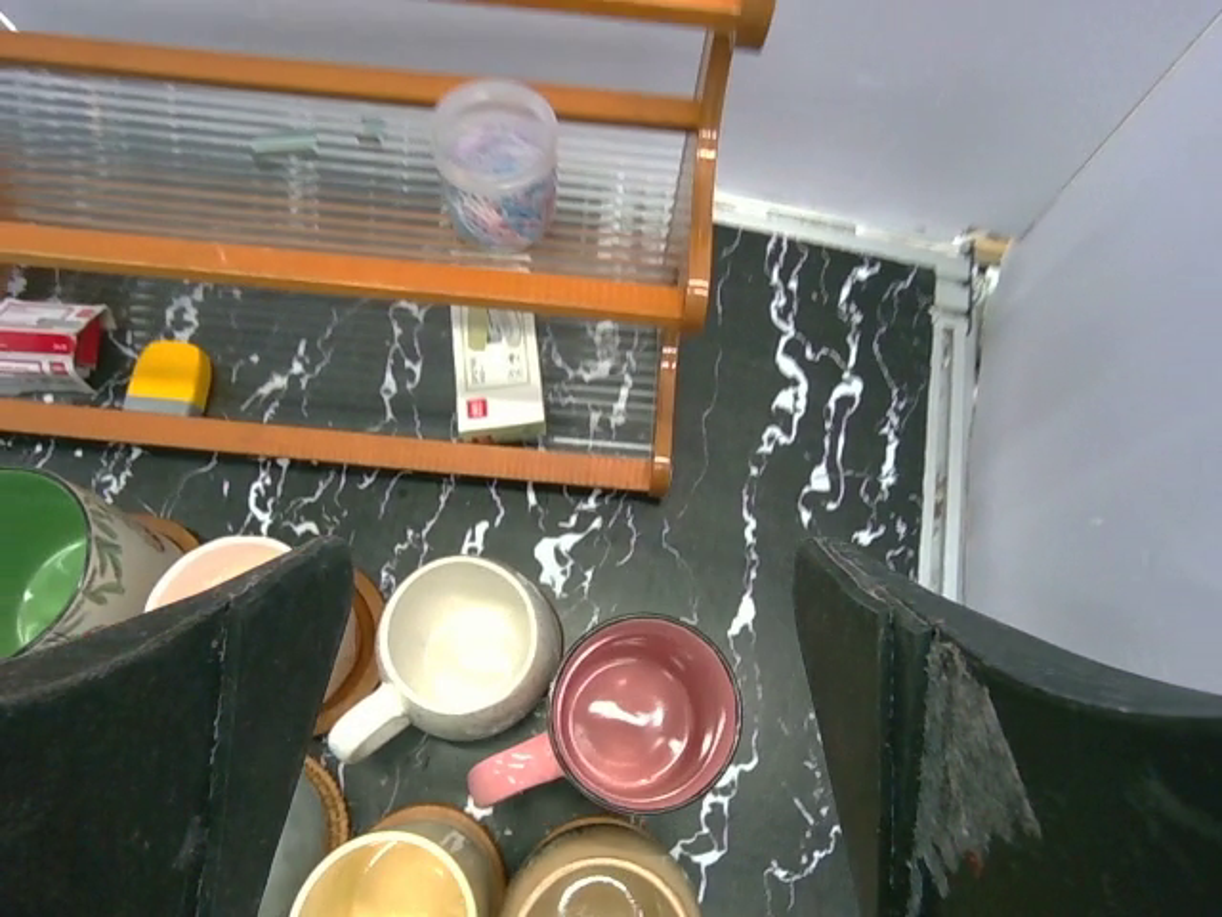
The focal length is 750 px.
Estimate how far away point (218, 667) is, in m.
0.095
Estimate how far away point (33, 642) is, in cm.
33.2
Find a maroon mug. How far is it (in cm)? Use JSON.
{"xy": [646, 705], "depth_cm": 44.6}
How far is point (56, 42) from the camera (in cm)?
40.5
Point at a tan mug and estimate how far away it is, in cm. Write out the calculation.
Pixel: (600, 868)
Opposite edges: (522, 867), (680, 867)
Size in pixels = 680 - 522 = 158 px
Real size ≈ 7.5 cm
Depth = focal length × real size / size in pixels = 750 × 7.5 / 158 = 35.6 cm
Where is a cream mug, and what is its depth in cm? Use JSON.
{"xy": [468, 631], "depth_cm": 44.7}
